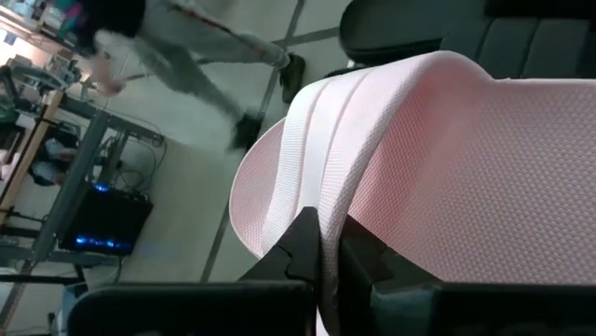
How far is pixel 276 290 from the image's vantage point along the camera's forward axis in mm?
35

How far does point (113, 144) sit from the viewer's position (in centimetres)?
261.9

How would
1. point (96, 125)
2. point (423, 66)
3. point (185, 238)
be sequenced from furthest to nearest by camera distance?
point (96, 125)
point (185, 238)
point (423, 66)

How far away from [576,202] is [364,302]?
0.111 metres

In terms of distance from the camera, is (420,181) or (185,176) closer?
(420,181)

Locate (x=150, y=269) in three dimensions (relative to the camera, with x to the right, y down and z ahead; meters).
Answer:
(-1.150, 0.756, 2.301)

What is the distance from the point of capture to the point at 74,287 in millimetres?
2763

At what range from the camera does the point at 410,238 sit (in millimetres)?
142

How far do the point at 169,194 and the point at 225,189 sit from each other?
2.429 feet

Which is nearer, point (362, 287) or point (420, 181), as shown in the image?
point (362, 287)

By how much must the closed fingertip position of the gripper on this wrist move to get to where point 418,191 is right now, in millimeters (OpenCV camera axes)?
(48, -9, 37)

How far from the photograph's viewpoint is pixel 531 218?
0.124m

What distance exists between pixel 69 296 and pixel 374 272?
11.907ft

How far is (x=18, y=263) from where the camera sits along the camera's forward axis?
252.3cm

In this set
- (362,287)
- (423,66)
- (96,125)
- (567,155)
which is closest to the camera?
(362,287)

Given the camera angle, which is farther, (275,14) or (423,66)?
(275,14)

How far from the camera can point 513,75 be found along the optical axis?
0.197 meters

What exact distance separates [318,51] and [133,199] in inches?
74.28

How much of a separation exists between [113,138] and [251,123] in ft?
4.720

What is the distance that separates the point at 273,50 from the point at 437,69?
1737mm

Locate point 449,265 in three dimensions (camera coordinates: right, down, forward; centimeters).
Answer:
(6.7, 4.3, 13.5)

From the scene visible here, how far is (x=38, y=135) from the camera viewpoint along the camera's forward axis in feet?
7.296

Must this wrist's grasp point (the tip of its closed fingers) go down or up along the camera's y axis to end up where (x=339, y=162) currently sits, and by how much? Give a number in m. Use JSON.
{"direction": "up", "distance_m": 0.021}

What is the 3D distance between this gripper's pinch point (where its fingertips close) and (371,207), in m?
0.043

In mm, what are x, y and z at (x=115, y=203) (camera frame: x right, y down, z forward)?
(-1484, 267, 2401)

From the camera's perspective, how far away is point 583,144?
11.6 cm

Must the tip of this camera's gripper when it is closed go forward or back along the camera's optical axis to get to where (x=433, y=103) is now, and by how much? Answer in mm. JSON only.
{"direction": "forward", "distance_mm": 27}
